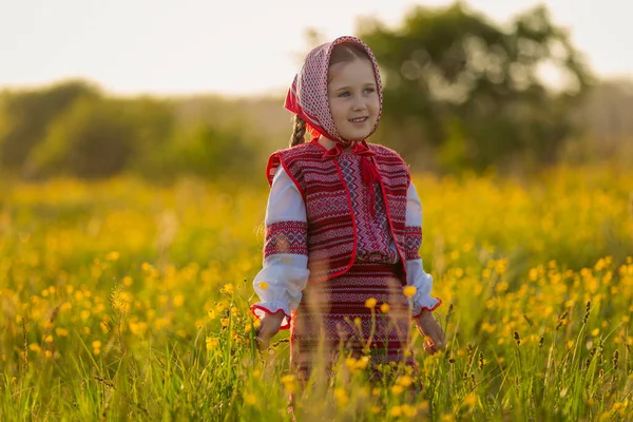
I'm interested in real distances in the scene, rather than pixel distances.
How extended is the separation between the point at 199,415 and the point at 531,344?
1.54 meters

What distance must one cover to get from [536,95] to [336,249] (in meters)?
20.8

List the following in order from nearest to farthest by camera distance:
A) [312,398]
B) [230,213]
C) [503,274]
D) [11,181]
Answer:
[312,398] → [503,274] → [230,213] → [11,181]

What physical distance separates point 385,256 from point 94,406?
45.7 inches

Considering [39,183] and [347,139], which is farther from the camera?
[39,183]

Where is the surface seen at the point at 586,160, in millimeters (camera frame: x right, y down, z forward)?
(5662, -1053, 16750)

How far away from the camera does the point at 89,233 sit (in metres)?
8.76

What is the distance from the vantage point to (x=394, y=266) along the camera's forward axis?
3012mm

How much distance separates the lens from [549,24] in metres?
22.4

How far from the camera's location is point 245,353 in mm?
2766

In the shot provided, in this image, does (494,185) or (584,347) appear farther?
(494,185)

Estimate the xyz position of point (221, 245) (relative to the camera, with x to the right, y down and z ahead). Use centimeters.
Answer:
(-91, 33, 764)

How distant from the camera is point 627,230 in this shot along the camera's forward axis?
6.86m

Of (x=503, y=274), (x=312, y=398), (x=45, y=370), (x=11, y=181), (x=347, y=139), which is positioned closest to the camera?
(x=312, y=398)

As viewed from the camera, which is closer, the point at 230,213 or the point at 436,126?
the point at 230,213

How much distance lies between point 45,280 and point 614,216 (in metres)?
5.24

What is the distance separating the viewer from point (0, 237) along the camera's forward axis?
823 centimetres

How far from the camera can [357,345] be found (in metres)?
2.84

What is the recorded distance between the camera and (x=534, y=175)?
43.9ft

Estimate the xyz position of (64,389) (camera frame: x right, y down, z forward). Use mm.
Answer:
(-1013, 720, 3209)

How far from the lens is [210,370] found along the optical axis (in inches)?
108

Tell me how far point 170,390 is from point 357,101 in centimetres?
121

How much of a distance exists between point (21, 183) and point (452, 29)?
1250cm
